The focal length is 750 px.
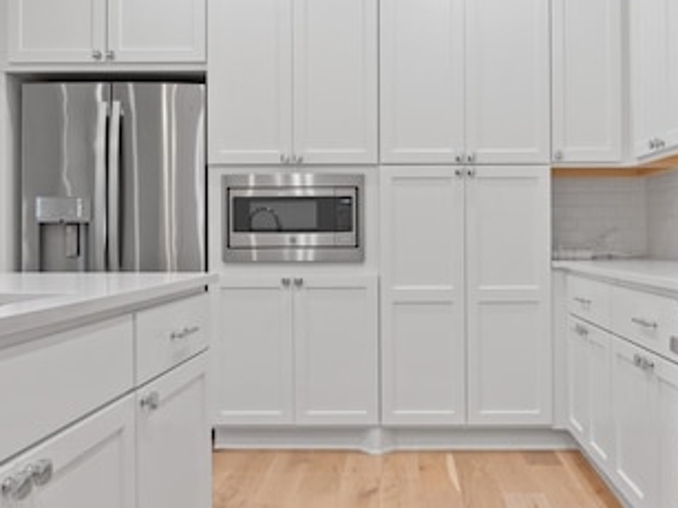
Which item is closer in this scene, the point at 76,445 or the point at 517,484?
the point at 76,445

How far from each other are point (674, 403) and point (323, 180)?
1.97 metres

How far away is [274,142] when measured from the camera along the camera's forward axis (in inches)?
140

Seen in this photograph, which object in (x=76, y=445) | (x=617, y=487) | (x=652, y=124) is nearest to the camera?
(x=76, y=445)

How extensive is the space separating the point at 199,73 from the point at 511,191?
1571 millimetres

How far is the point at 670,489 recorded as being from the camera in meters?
2.04

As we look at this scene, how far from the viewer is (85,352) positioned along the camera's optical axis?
4.78 ft

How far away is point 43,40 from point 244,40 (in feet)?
3.08

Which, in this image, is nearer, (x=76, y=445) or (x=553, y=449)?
(x=76, y=445)

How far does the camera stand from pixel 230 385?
3531mm

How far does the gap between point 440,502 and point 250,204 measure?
161 cm

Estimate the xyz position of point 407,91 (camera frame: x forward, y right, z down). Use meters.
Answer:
(3.50, 0.33, -0.75)

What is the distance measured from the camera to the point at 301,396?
351 cm

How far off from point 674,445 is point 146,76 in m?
2.84

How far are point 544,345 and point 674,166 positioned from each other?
3.38 ft

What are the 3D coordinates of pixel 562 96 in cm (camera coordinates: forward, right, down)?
(346, 105, -74)

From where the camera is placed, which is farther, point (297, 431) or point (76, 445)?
point (297, 431)

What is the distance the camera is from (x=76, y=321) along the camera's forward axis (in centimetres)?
144

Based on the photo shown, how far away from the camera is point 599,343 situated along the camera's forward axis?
9.27 feet

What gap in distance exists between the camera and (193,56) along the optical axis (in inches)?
142

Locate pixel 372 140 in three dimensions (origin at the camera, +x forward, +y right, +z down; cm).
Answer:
(350, 16, -53)

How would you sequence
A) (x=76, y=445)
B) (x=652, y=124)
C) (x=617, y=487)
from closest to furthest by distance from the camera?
(x=76, y=445), (x=617, y=487), (x=652, y=124)

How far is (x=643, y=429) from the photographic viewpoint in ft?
7.49
